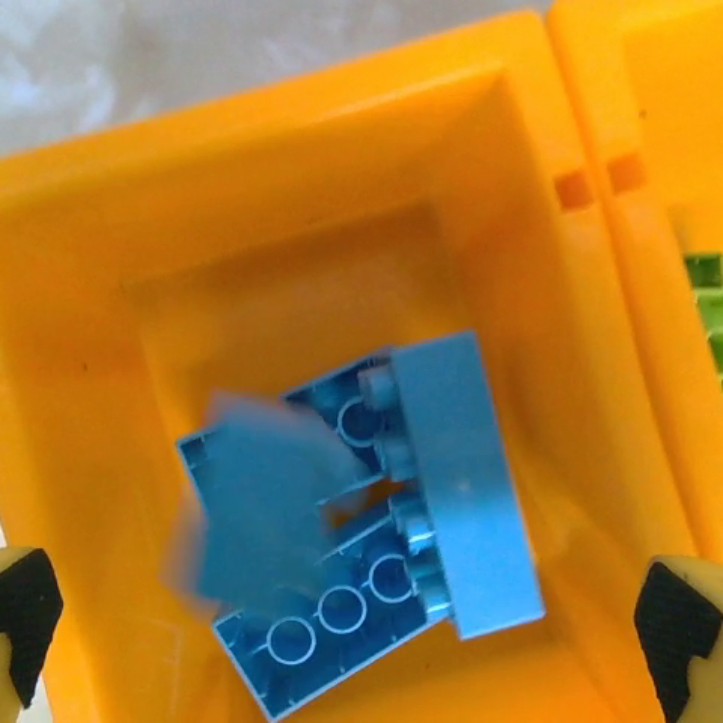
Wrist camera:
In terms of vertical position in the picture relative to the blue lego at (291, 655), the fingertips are further up.
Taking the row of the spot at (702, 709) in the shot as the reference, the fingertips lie above it.
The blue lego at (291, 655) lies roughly 2.7 inches from the fingertips.
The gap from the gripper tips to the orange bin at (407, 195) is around 4.5 inches.
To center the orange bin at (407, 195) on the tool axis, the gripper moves 0.7 inches to the right and 1.6 inches up.
